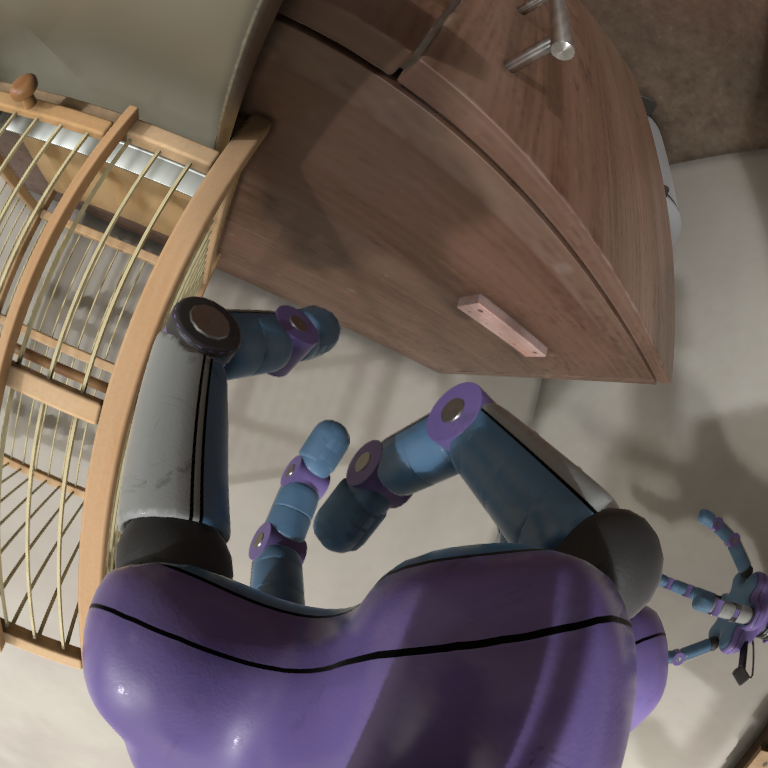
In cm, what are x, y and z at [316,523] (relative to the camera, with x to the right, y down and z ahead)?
(-2.5, 5.2, 12.0)

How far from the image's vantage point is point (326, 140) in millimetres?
159

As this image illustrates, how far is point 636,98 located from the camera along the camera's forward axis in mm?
342

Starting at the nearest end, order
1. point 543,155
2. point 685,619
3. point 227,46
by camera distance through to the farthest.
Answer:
point 227,46 → point 543,155 → point 685,619

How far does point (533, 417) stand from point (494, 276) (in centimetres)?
67.9

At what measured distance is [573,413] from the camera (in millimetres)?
745

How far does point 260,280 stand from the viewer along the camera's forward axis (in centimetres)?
43.6

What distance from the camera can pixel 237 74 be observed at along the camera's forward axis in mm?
91

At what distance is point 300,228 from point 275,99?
5.52 inches

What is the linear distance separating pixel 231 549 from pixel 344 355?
358mm

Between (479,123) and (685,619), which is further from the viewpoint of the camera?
(685,619)

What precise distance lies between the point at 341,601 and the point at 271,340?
0.63 metres

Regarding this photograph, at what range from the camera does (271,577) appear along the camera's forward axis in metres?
0.12

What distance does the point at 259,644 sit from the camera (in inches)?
1.46

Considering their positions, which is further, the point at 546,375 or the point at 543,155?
the point at 546,375

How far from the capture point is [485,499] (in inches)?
2.95

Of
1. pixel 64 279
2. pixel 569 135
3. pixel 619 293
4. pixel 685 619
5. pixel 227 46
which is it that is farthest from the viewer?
pixel 685 619

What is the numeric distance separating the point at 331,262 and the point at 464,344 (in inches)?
8.11

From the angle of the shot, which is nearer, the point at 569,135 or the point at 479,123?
the point at 479,123

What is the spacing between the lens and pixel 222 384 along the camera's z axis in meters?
0.08

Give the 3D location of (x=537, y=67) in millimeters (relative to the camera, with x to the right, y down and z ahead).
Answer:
(102, -211, 146)

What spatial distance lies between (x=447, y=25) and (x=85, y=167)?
0.608 feet

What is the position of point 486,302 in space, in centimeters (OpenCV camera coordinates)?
(9.0, -7.2, 29.2)
